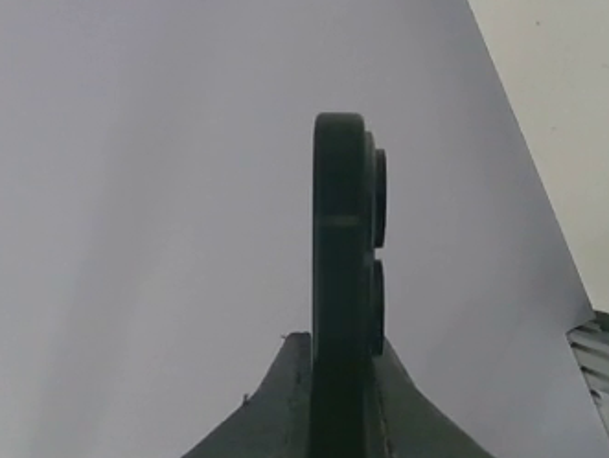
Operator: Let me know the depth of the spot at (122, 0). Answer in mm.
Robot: about 698 mm
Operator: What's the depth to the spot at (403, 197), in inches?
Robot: about 29 in
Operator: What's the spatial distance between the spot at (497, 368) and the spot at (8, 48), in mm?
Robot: about 584 mm
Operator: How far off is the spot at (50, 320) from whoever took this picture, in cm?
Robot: about 69 cm
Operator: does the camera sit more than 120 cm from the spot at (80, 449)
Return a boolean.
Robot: false
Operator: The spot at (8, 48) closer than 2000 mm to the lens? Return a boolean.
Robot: true
